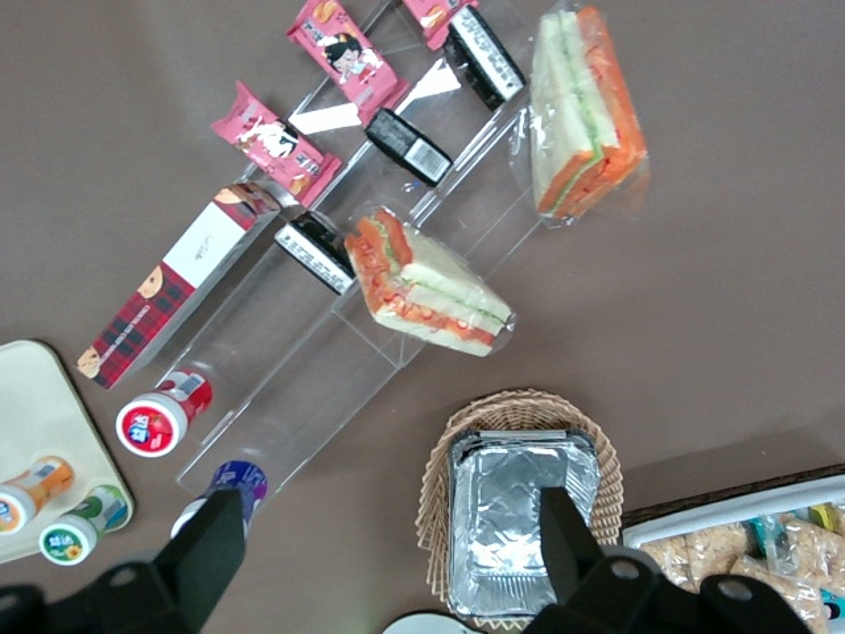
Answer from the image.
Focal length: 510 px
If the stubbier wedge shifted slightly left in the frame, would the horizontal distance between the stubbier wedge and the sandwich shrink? No
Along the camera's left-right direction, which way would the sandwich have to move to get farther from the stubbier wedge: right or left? Right
